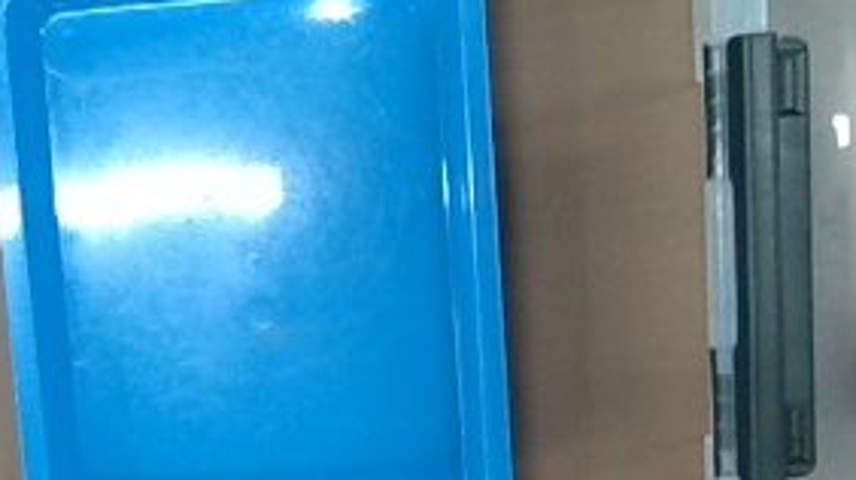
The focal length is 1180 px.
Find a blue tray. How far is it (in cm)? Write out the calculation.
Position in the image: (247, 126)
Opposite edges: (3, 272), (497, 234)
Span in pixels = √((497 - 3)² + (272 - 234)²) = 495 px
Real span ≈ 26.6 cm
Distance = focal length · real span / span in pixels = 1180 · 26.6 / 495 = 63.4 cm
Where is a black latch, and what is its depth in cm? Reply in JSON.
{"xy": [760, 74], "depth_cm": 45.7}
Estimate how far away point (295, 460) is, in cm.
66.3
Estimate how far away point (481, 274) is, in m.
0.618
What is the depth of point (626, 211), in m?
0.636
